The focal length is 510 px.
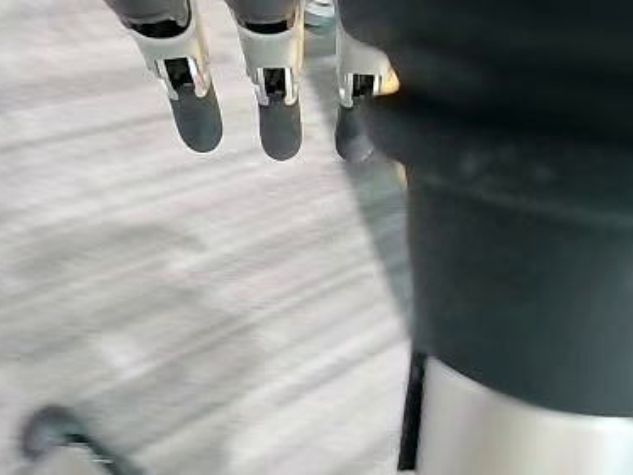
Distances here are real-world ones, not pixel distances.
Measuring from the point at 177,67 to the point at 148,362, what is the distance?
44.5 cm

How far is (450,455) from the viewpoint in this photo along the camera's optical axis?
76mm

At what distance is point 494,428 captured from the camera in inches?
2.74

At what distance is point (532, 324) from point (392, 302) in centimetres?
61.5

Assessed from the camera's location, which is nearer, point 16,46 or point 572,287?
point 572,287

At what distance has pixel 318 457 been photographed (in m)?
0.579

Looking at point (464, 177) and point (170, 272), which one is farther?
point (170, 272)

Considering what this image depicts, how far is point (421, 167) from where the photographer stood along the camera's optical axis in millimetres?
69

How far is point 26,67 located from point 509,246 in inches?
23.77

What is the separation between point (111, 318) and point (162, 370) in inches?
2.94

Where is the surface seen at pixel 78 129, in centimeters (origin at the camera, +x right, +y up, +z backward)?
(-25.0, 11.4, -54.8)

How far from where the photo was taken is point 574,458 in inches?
2.57

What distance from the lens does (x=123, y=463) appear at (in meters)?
0.499

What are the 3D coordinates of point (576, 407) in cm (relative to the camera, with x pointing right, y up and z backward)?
(3.4, -2.2, -6.4)

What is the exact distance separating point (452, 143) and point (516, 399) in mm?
35

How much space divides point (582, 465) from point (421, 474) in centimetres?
2.7

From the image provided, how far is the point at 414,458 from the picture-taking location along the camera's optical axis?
86 mm

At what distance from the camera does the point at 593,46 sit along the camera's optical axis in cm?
5.3

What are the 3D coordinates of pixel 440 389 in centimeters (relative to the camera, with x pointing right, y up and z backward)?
(1.9, -2.3, -7.6)

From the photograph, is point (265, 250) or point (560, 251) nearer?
point (560, 251)

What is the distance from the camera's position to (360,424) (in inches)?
24.00
